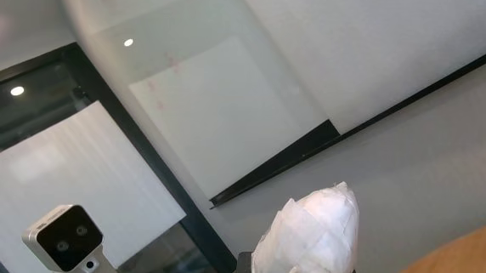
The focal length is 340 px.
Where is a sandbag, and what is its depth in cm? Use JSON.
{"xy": [310, 242], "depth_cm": 13.4}
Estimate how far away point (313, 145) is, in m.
0.859
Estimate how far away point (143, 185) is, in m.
2.189
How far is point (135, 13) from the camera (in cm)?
124.4
